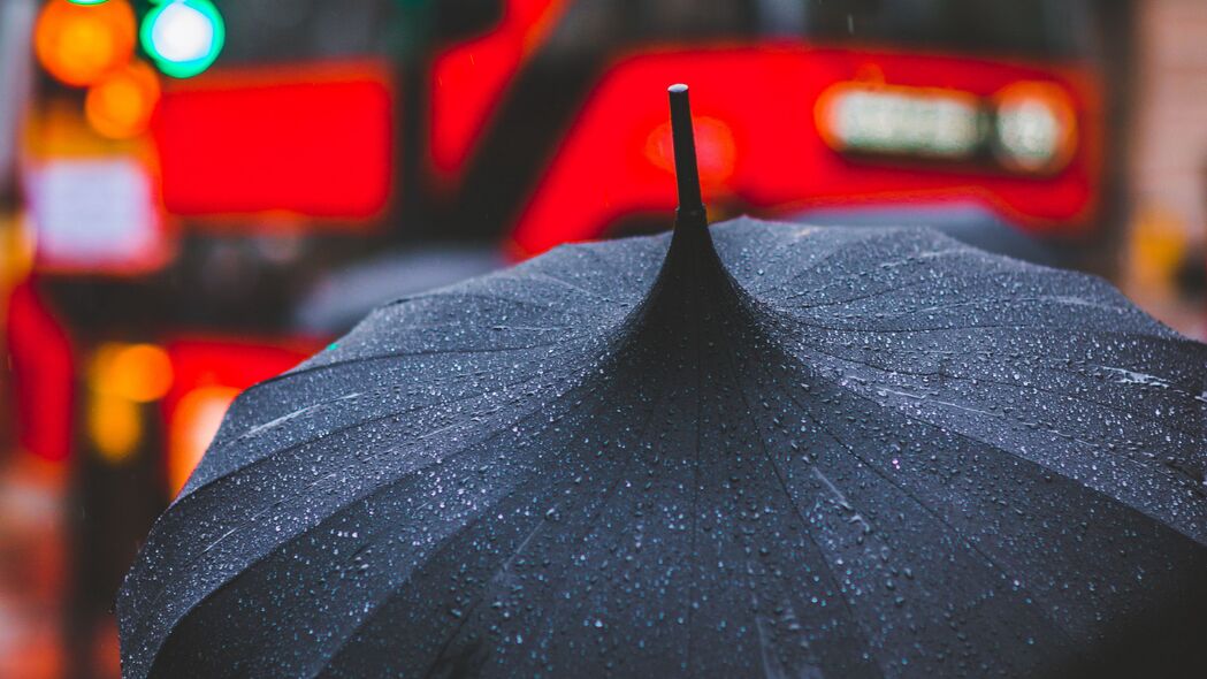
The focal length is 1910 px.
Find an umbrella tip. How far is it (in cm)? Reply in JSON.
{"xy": [685, 159], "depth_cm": 103.6}
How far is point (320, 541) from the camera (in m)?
1.069
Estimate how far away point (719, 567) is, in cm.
101.5
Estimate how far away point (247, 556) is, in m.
1.087
